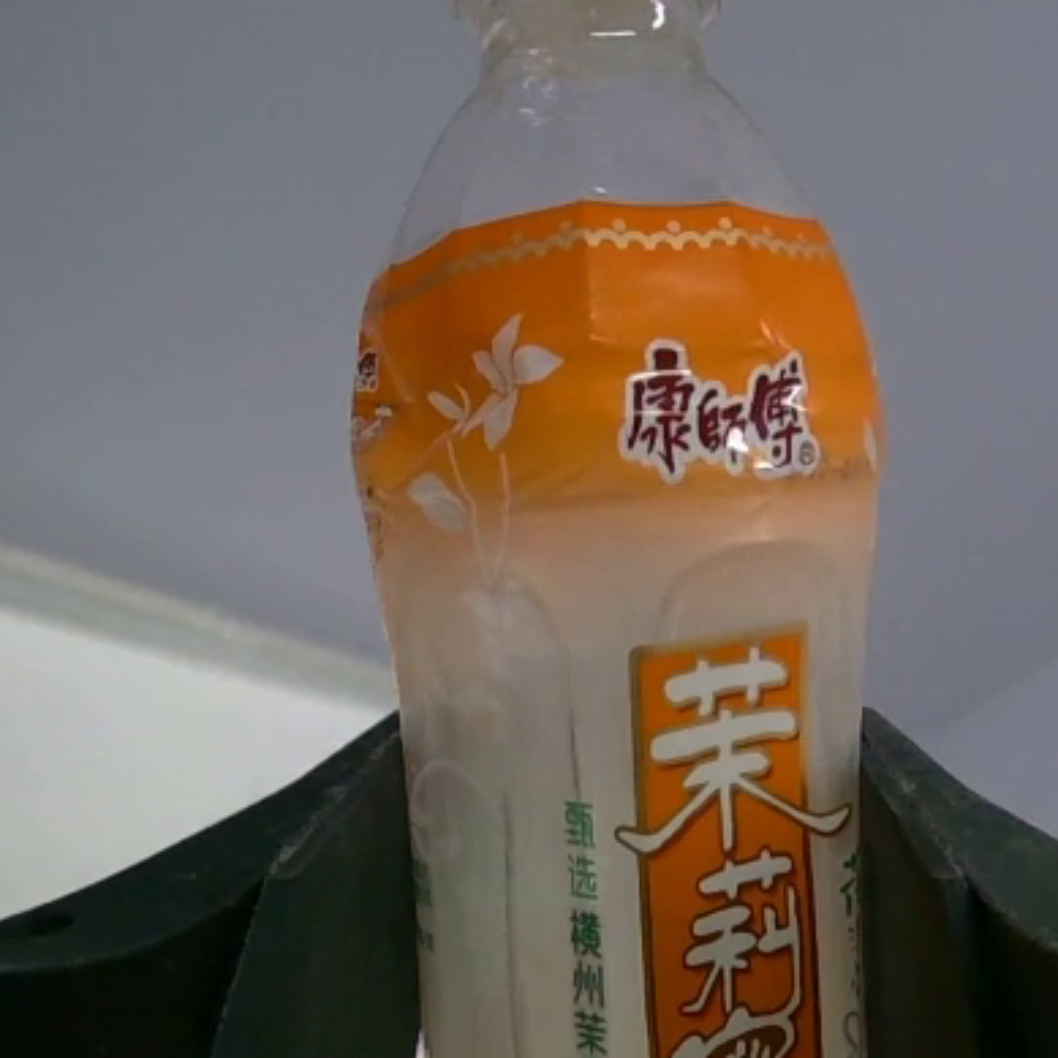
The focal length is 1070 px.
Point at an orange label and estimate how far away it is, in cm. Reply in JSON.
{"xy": [569, 352], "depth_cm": 9.9}
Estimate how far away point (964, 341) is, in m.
0.582
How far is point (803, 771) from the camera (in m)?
0.108
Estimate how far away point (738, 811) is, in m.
0.105
